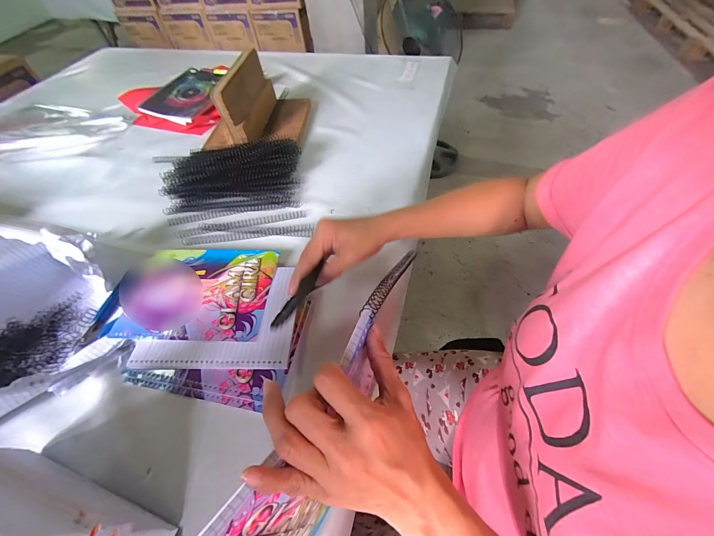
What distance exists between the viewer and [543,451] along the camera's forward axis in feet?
0.733

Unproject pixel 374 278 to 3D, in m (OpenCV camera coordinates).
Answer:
(0.024, 0.015, 0.428)

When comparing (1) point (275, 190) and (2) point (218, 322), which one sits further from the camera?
(1) point (275, 190)

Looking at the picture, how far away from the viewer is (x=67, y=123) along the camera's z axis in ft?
2.330

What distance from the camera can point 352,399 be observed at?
7.56 inches

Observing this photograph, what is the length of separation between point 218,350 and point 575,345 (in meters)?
0.362

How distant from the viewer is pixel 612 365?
19.7 centimetres

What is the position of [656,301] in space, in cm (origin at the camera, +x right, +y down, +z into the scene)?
(17.8, 2.0, 18.1)

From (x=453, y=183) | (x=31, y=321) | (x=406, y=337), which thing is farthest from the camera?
(x=453, y=183)

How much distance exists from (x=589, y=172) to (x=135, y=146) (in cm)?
84.2

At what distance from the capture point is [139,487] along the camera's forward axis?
0.989 ft

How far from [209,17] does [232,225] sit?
160.2 cm

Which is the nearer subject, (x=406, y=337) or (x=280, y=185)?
(x=280, y=185)

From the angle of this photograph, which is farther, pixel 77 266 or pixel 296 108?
pixel 296 108

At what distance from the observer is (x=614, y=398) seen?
191 mm

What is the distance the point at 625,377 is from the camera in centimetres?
18.9

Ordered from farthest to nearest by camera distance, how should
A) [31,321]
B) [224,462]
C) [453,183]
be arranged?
[453,183]
[31,321]
[224,462]

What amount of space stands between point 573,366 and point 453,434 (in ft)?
0.909

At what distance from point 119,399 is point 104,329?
103mm

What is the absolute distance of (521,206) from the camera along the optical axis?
1.206 feet

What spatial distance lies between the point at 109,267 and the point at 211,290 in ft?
0.610

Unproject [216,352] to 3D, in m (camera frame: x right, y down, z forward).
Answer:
(-0.170, 0.102, 0.366)

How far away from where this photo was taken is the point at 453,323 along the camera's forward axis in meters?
1.206
